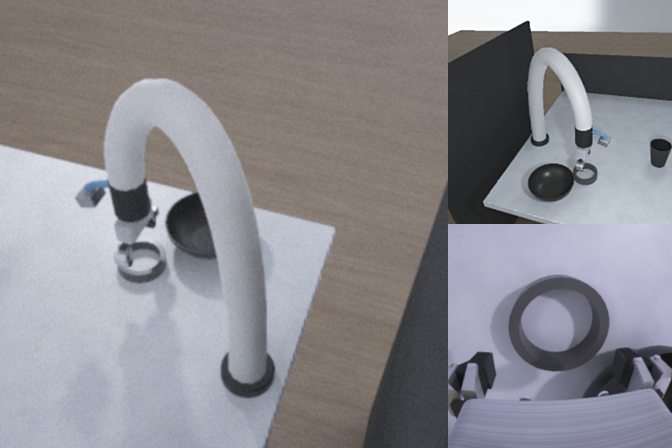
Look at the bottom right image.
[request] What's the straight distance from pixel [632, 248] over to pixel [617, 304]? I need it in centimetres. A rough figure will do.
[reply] 6
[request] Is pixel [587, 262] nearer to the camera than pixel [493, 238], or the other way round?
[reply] pixel [493, 238]
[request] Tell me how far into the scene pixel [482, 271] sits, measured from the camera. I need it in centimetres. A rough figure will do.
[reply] 14
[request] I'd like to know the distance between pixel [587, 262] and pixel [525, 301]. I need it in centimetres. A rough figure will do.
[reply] 7
